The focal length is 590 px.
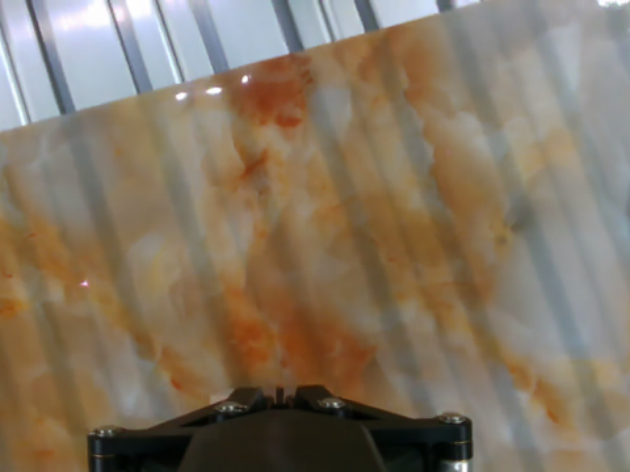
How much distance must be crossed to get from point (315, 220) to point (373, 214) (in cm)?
2.9

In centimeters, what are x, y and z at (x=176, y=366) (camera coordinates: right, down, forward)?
(-6.8, 6.4, 28.5)

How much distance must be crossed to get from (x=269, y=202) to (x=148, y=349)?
93 millimetres

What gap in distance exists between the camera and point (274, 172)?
11.71 inches

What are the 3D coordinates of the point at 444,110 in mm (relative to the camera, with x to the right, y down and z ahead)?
(65, -63, 306)

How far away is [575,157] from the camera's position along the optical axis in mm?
307

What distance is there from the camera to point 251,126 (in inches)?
11.76

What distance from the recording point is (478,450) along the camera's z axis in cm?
29.1

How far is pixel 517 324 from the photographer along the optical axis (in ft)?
0.977

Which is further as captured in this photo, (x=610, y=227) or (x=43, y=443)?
(x=610, y=227)

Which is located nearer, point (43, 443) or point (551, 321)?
point (43, 443)

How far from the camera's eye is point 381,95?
0.304m

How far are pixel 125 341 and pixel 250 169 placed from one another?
0.343 ft

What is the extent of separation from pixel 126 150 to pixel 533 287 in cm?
21.4

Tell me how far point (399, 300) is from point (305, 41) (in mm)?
141

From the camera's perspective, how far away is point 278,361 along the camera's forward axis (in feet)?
0.947

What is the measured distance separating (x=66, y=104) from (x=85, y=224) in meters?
0.063

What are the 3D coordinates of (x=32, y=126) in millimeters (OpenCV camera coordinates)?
(-142, -55, 293)

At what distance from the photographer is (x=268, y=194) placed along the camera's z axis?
0.971ft

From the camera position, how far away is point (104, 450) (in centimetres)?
11.7
